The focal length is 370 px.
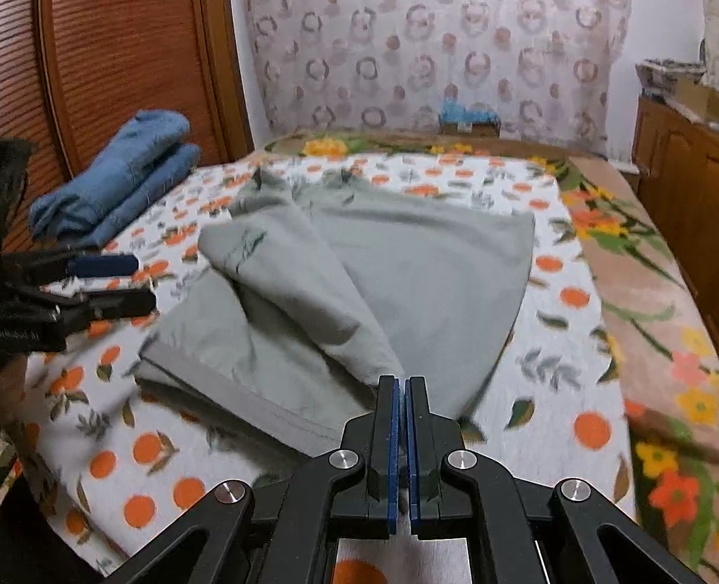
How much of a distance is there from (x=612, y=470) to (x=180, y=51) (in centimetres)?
157.0

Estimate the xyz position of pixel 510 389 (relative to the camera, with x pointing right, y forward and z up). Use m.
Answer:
(0.080, 0.183, -0.053)

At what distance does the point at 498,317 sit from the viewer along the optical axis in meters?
0.224

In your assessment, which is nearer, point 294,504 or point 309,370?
point 294,504

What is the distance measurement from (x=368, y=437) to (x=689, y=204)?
1736 mm

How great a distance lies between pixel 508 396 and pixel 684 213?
166.3 cm

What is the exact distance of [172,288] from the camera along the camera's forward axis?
0.303 m

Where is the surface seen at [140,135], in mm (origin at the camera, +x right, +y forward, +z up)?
(-363, 489, 251)

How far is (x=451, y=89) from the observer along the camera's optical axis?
1838 mm

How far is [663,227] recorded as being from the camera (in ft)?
4.335

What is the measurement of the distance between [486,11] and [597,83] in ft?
2.367

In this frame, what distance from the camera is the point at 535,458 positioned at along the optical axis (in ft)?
0.485

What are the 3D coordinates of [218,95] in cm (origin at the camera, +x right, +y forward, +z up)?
(-60.2, 130.3, 80.5)

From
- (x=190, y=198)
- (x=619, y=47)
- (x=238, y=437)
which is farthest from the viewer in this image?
(x=619, y=47)

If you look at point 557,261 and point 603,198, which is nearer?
point 557,261

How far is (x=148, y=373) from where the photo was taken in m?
0.204

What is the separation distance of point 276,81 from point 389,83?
2.506 feet

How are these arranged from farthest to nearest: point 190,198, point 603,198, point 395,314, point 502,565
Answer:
1. point 603,198
2. point 190,198
3. point 395,314
4. point 502,565

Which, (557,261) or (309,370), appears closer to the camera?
(309,370)

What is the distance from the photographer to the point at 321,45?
1885 mm

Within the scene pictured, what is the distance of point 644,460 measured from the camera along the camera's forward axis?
33.4 cm

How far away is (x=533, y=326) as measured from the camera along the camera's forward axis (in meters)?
0.218

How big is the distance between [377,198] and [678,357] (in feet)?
1.862
